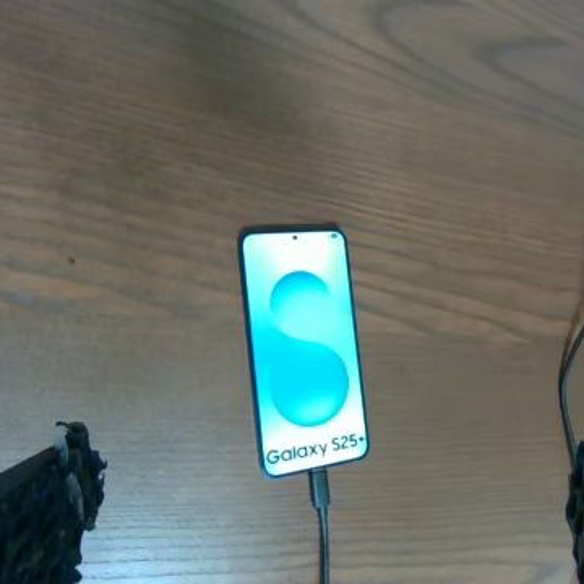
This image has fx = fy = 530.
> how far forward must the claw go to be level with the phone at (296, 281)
24.4 cm.
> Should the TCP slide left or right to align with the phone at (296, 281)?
Left.
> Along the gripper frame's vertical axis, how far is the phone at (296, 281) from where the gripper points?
Down 7.4 cm.
